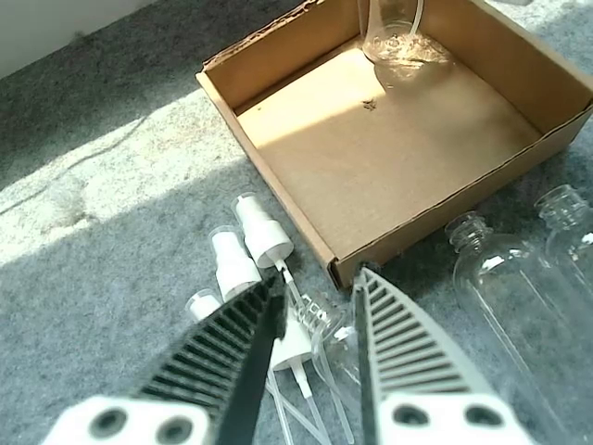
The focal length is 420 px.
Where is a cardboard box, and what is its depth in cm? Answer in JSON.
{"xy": [279, 56], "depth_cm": 27.8}
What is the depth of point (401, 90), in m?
0.265
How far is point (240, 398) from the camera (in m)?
0.092
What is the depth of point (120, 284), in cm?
25.3
